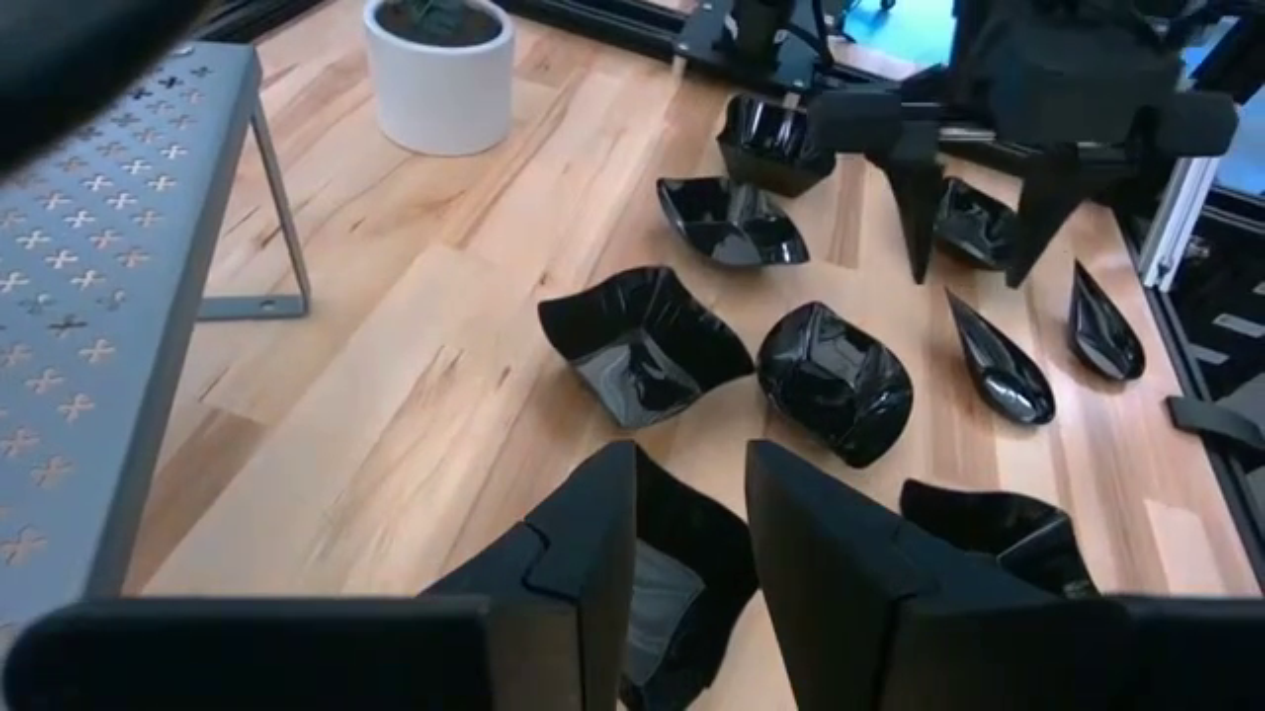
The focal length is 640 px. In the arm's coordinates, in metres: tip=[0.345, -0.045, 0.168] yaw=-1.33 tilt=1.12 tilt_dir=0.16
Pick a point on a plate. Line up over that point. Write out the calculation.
Plate: at (682, 575)
Where the gripper would land: below the image
Offset right in the image ≈ 0.032 m
Offset up in the image ≈ 0.056 m
Image right, in the arm's axes = (cos(yaw), sin(yaw)) = (cos(-1.33), sin(-1.33)) = (0.238, -0.971)
Image up, in the arm's axes = (-sin(yaw), cos(yaw)) = (0.971, 0.238)
Move = offset right * image right + offset up * image up = 0.032 * (0.238, -0.971) + 0.056 * (0.971, 0.238) = (0.062, -0.018) m
Goal = tip + move = (0.345, -0.045) + (0.062, -0.018) = (0.407, -0.063) m
Distance to move = sqrt(0.062^2 + (-0.018)^2) = 0.065 m
Lined up before moving (within 0.02 m)? 0.065 >= 0.02, so no
